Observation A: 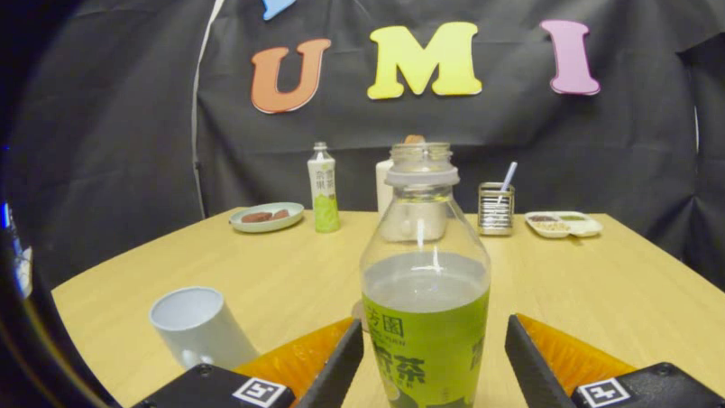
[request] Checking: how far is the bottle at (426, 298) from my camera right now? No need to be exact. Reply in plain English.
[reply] About 106 mm from the camera.
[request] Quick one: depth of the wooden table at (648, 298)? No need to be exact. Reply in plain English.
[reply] Maybe 204 mm.
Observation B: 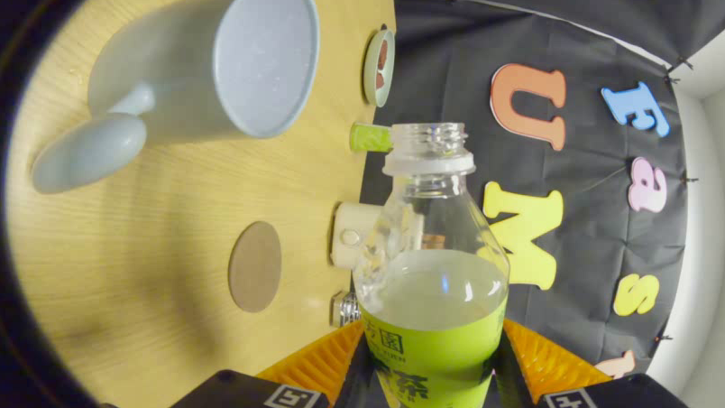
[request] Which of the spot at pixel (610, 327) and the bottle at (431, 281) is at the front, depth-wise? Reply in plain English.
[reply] Pretty sure it's the bottle at (431, 281).
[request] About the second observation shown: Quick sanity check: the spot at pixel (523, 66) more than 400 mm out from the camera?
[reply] yes
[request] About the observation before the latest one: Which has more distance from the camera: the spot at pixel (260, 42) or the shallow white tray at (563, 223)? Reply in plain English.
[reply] The spot at pixel (260, 42) is deeper.
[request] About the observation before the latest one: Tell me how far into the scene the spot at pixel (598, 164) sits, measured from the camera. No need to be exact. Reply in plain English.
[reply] The spot at pixel (598, 164) sits about 583 mm away.
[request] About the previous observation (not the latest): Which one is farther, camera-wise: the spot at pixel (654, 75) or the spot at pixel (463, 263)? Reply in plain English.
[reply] My answer is the spot at pixel (654, 75).
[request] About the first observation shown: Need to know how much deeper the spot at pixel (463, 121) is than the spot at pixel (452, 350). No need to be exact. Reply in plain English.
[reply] Depth difference is 619 mm.
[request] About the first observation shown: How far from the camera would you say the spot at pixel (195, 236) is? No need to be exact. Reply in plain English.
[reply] About 639 mm from the camera.
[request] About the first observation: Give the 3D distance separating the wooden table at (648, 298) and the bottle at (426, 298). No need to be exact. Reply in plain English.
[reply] About 344 mm, straight-line.
